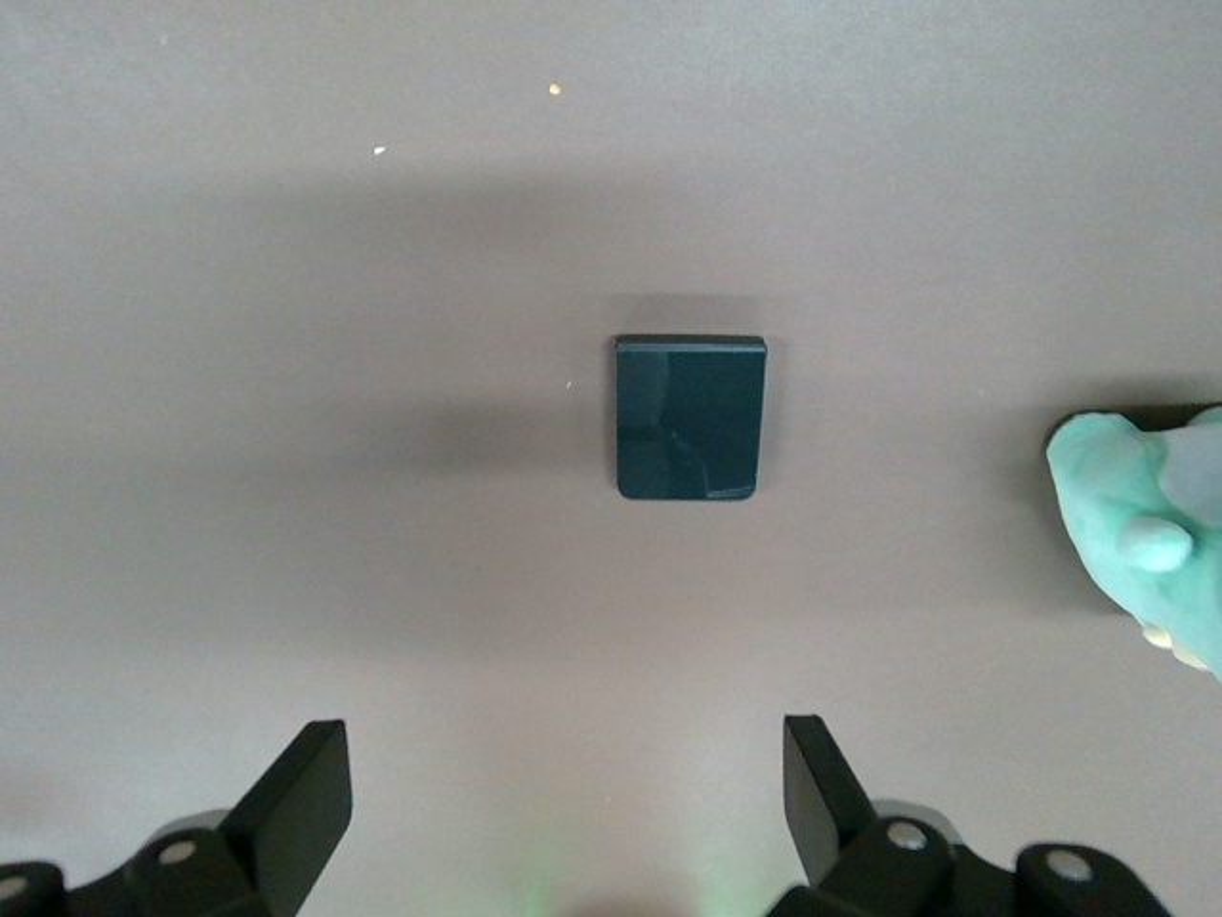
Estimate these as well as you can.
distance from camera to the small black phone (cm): 36.1
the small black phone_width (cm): 7.2
